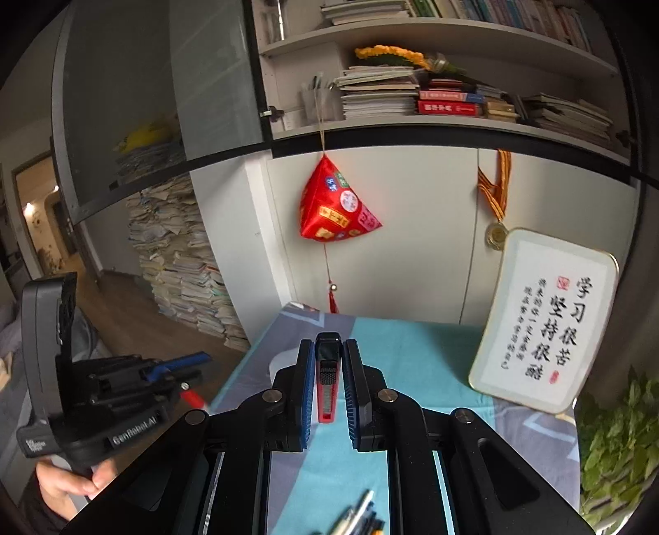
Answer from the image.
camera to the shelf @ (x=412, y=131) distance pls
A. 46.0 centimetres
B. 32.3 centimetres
A
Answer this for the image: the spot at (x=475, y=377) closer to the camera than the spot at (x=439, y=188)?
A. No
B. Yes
B
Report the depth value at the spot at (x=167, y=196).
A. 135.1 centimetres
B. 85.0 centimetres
B
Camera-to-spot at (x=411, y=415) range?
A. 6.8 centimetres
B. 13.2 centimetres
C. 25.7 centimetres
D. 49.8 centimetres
A
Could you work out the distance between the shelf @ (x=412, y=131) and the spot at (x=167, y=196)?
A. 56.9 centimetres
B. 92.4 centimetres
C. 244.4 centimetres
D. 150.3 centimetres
B
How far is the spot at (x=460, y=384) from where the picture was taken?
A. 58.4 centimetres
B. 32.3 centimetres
B
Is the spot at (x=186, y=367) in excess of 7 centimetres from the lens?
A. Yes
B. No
A
